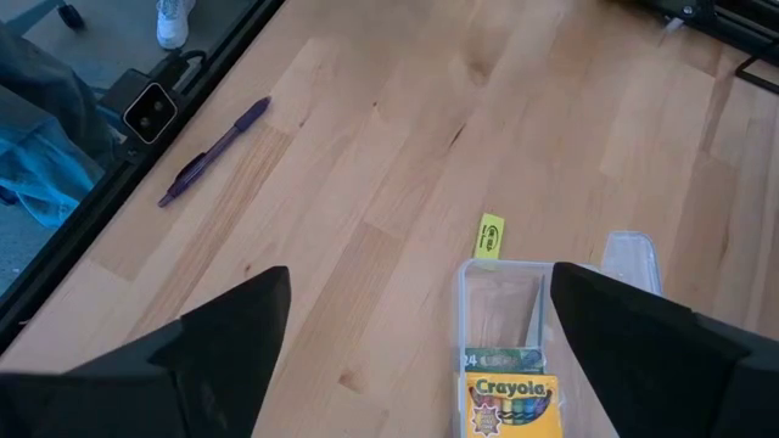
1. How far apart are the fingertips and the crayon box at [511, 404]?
0.231 meters
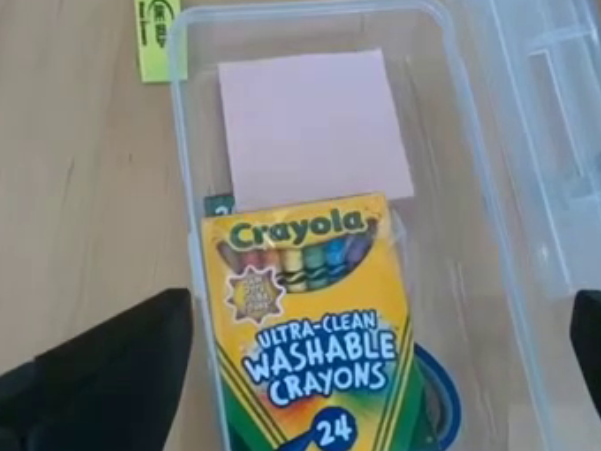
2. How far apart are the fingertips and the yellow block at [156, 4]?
0.221 meters
